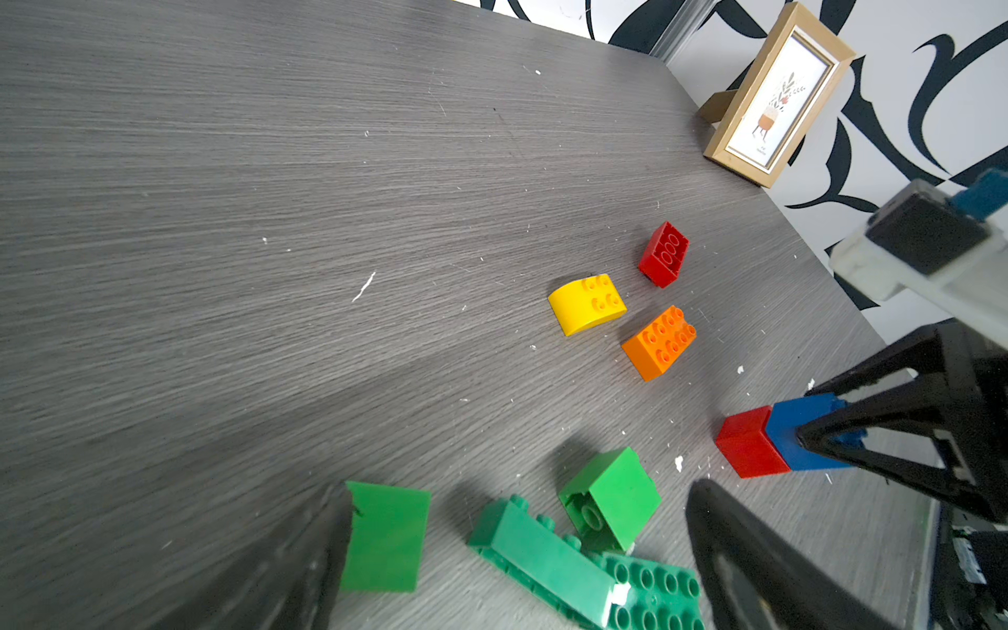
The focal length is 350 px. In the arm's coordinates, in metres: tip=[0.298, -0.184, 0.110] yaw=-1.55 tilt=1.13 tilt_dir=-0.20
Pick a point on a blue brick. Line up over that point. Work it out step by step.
Blue brick: at (796, 412)
Spot straight below the gripper: (425, 529)
Gap right in the image ~ 0.231 m
Gap up in the image ~ 0.067 m
Image right, in the arm's axes = (cos(yaw), sin(yaw)) = (cos(-1.55), sin(-1.55)) = (0.021, -1.000)
Image up, in the arm's axes = (-sin(yaw), cos(yaw)) = (1.000, 0.021)
Move = gap right * image right + gap up * image up = 0.231 * (0.021, -1.000) + 0.067 * (1.000, 0.021) = (0.072, -0.230) m
New position = tip + move = (0.298, -0.184) + (0.072, -0.230) = (0.370, -0.414) m
Distance to move = sqrt(0.072**2 + (-0.230)**2) = 0.241 m
Lined up already (within 0.02 m)? 0.241 >= 0.02, so no
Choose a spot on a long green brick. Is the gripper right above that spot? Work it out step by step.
Long green brick: at (516, 541)
Spot straight below the gripper: (425, 529)
Gap right in the image ~ 0.033 m
Gap up in the image ~ -0.006 m
Image right, in the arm's axes = (cos(yaw), sin(yaw)) = (cos(-1.55), sin(-1.55)) = (0.021, -1.000)
Image up, in the arm's axes = (-sin(yaw), cos(yaw)) = (1.000, 0.021)
Move = gap right * image right + gap up * image up = 0.033 * (0.021, -1.000) + (-0.006) * (1.000, 0.021) = (-0.005, -0.033) m
New position = tip + move = (0.298, -0.184) + (-0.005, -0.033) = (0.293, -0.217) m
Distance to move = sqrt((-0.005)**2 + (-0.033)**2) = 0.033 m
Lined up (within 0.02 m)? 0.033 >= 0.02, so no
